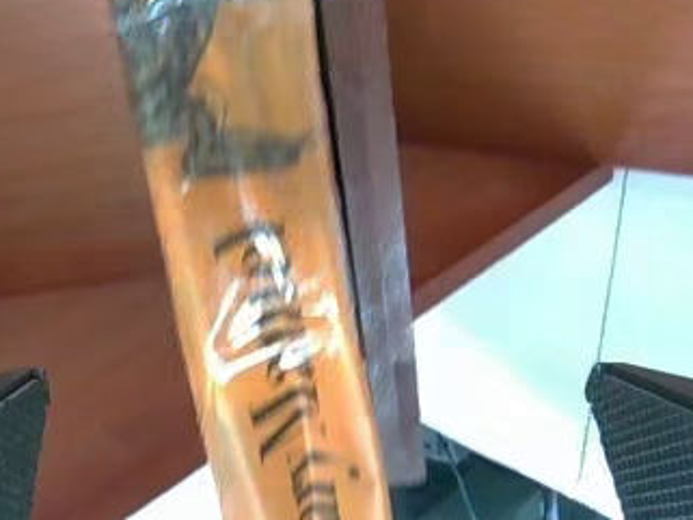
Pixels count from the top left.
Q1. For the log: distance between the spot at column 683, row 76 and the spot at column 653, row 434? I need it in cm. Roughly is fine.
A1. That's roughly 24 centimetres.

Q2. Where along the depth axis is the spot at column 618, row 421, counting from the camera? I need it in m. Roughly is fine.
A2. I'd estimate 0.11 metres.

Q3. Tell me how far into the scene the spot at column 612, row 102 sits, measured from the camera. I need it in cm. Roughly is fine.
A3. Estimated at 33 centimetres.

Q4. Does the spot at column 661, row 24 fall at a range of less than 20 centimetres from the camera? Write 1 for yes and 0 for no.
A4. 0

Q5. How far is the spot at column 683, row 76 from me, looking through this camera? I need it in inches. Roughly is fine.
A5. Somewhere near 12 inches.

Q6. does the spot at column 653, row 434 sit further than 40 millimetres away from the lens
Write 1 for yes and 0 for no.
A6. 1

